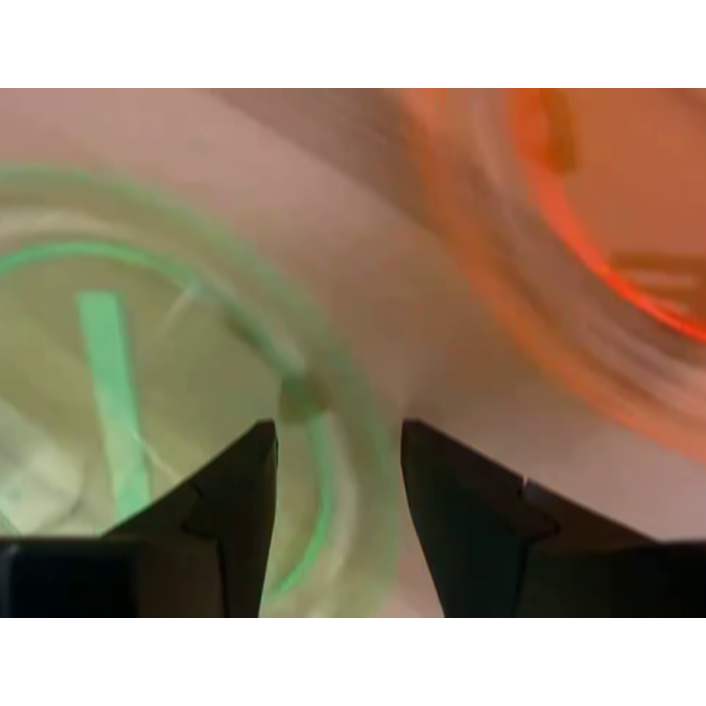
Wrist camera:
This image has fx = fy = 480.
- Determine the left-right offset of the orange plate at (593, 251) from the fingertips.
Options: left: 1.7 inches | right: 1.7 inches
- right: 1.7 inches
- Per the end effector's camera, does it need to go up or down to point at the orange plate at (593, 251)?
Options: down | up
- up
